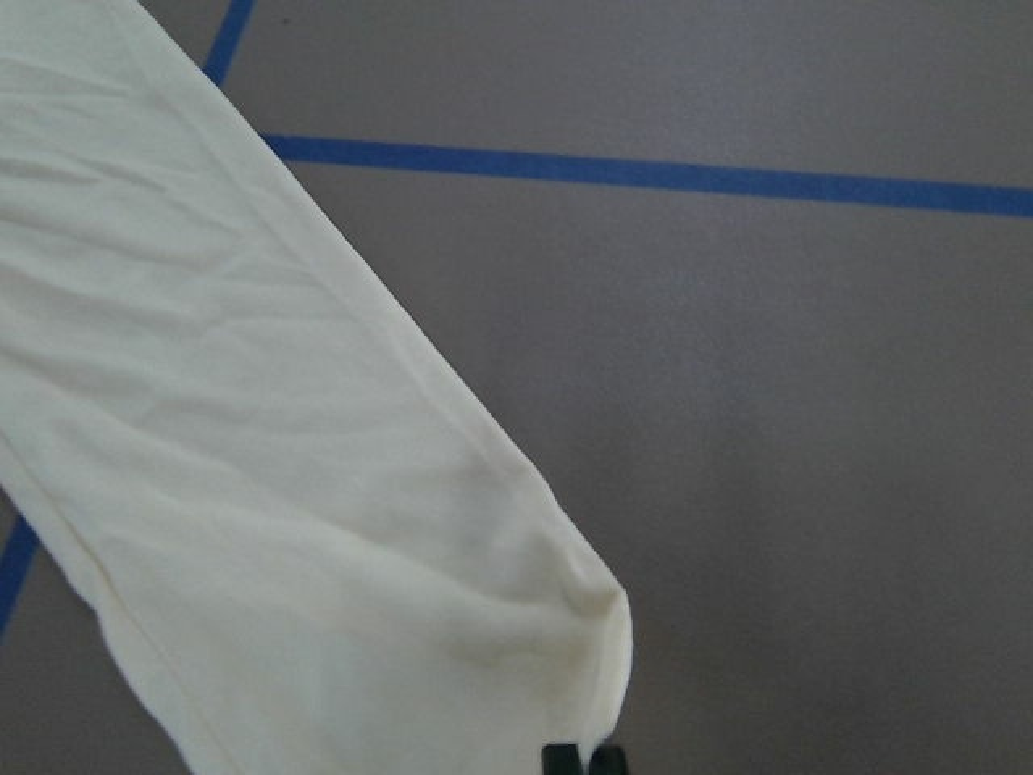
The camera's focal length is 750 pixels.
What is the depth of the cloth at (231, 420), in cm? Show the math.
Real size ~ 12.1 cm
Edges: (51, 552), (394, 302)
Size in the image = sqrt((394 - 51)**2 + (552 - 302)**2) = 424 px
Distance = focal length * real size / size in the image = 750 * 12.1 / 424 = 21.4 cm
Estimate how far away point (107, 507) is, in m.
0.21
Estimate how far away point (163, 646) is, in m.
0.20
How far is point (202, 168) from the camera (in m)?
0.26
